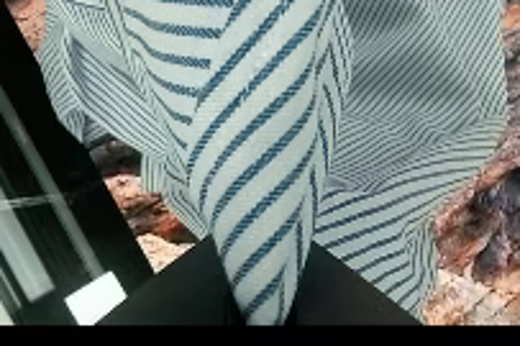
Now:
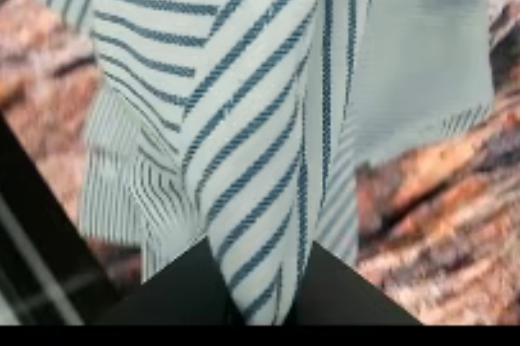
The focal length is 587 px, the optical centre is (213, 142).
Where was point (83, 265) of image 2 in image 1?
[74, 159]
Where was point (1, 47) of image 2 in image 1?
out of view
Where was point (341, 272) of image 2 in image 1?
on the gripper
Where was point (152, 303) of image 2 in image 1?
on the gripper
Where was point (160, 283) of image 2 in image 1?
on the gripper
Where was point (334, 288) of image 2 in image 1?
on the gripper
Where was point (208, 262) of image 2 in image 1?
on the gripper
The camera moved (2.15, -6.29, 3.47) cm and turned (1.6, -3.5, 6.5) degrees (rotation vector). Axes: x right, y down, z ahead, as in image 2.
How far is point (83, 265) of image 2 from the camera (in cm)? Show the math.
Match in image 1: (74, 159)
Lens distortion: small
Without the rotation = (74, 159) rotated by (-1.6, 3.5, -6.5) degrees = (115, 189)
Parallax in y = 189 − 265 = -76 px
Pixels from centre = 189 − 142 = 47 px
Depth = (focal length × move down − pixels from centre × move ahead) / parallax = (587 × (-6.29) − 47 × 3.47) / (-76) = (-3692.23 − 163.09) / (-76) = -3855.32 / (-76) = 50.7 cm
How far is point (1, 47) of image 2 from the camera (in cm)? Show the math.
Match in image 1: out of view, so can't triangulate
Depth by eye ≈ 48.5 cm
